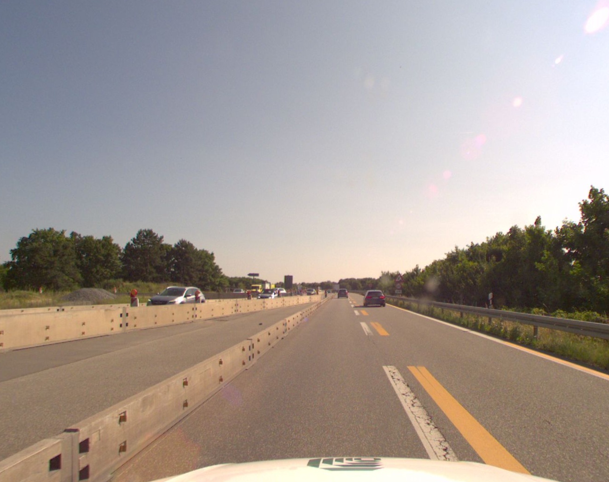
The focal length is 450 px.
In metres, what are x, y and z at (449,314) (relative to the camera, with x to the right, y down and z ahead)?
(7.10, 3.54, 21.14)

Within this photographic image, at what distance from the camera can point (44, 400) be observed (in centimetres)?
632

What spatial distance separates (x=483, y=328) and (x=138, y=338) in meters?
11.5

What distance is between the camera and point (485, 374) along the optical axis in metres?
7.48

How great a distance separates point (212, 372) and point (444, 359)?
16.7 ft

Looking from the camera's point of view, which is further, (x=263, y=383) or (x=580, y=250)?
(x=580, y=250)

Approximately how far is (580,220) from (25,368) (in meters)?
24.3

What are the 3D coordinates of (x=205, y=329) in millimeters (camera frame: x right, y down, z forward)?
(-3695, 3369, 17228)

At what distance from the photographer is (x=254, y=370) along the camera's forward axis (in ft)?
27.1

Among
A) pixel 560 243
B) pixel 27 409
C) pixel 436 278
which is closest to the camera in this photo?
pixel 27 409

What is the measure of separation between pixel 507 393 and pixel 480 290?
22543 mm

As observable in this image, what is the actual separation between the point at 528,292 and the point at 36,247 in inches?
2846

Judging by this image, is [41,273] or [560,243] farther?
[41,273]

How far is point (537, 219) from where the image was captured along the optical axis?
27.7 metres

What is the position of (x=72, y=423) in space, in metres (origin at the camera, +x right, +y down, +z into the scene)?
(-1.72, 1.35, 3.40)

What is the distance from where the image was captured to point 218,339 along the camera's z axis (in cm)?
1381

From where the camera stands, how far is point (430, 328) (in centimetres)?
1646

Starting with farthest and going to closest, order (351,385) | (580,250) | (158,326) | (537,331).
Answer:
(580,250) > (158,326) > (537,331) > (351,385)

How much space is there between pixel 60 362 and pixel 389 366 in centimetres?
681

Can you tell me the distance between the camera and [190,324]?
19818 mm

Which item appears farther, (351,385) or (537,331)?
(537,331)

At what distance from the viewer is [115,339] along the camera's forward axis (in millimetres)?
13739

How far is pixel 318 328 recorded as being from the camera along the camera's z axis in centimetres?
1672
